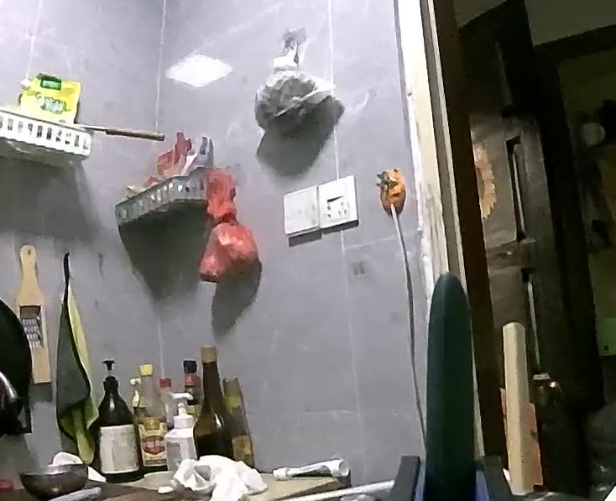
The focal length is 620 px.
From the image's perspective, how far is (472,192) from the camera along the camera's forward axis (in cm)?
118.9

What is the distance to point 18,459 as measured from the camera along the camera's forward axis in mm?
1199

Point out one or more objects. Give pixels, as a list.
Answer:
- dark green utensil handle (446,402)

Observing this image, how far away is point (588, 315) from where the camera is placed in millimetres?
1916

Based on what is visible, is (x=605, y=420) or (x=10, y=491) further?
(x=605, y=420)

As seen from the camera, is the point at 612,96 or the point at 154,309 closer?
the point at 154,309

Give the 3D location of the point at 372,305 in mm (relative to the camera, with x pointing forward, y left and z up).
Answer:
(1152, -119, -103)

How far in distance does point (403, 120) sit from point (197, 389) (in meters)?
0.737

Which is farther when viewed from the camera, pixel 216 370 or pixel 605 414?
pixel 605 414

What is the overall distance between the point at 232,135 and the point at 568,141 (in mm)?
1271

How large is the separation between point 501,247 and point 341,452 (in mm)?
939

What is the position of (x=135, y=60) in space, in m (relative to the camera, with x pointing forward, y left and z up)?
(1.630, 0.492, 0.523)

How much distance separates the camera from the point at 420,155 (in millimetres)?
1128

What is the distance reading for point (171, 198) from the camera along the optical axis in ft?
4.614

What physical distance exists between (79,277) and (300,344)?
573 mm

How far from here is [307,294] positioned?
1.250 meters

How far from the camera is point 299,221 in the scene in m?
1.279

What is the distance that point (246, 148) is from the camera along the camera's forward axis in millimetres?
1408
